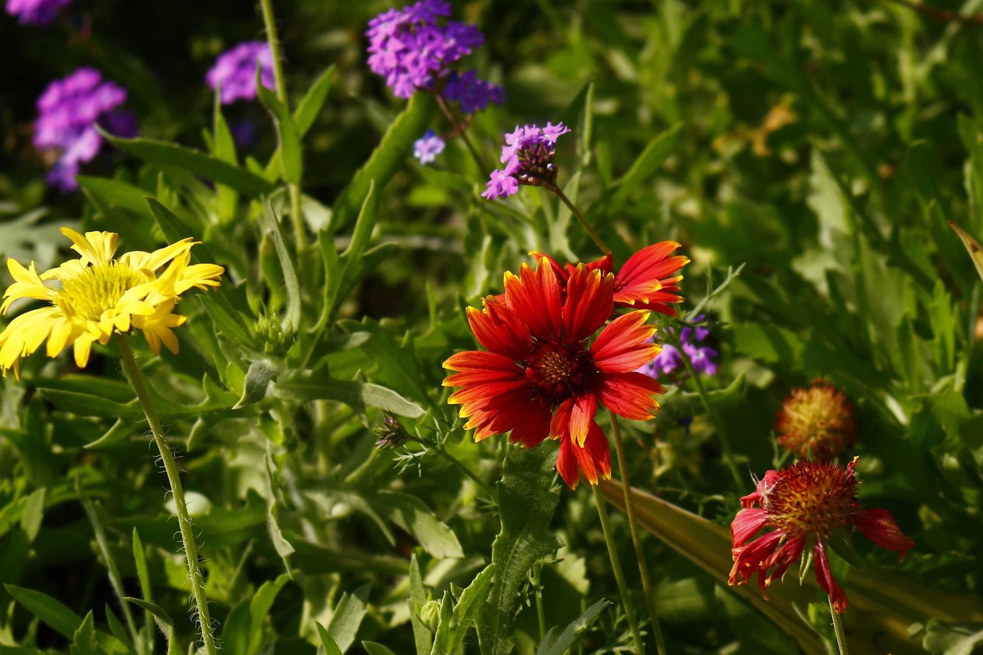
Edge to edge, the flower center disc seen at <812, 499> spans 2.2 centimetres.
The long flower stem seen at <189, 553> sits 50.8 centimetres from the camera.
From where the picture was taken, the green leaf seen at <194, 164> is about 65.1 centimetres away.
